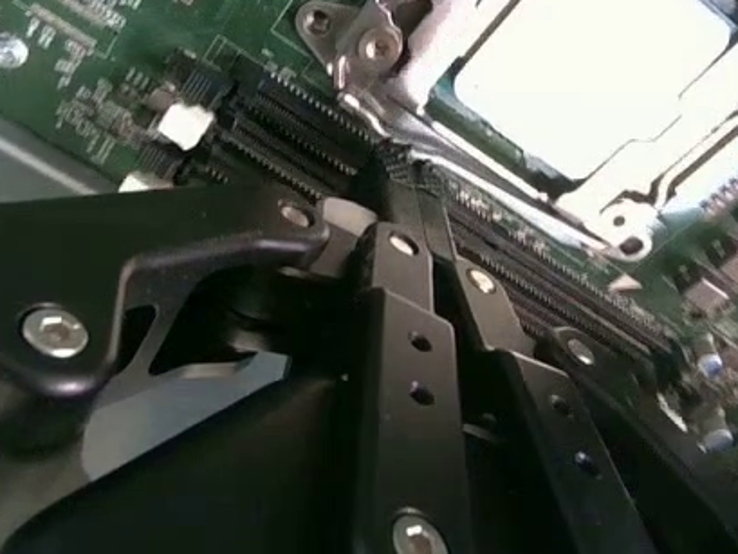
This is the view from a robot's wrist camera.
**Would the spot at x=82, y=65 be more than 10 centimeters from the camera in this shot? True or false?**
True.

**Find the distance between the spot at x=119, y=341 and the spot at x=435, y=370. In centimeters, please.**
3.8

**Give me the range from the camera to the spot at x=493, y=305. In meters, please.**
0.119

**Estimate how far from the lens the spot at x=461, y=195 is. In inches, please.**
6.8

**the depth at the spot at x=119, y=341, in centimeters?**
7.4

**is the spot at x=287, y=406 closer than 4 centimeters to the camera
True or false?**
False.

